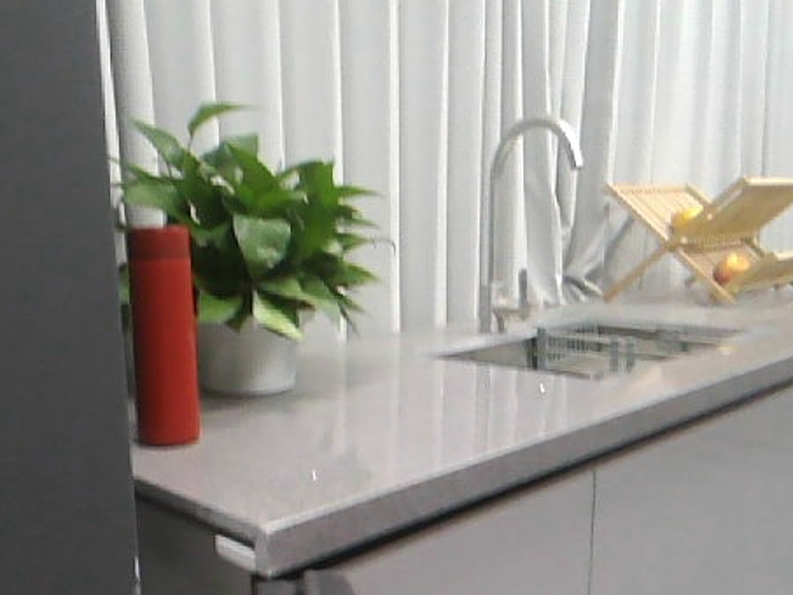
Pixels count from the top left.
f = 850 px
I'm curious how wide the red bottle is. About 6.8 cm, judging by the image.
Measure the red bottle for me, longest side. Somewhere around 23.6 cm.
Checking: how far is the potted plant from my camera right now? Estimated at 104.1 cm.
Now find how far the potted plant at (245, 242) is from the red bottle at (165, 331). approx 19.4 cm
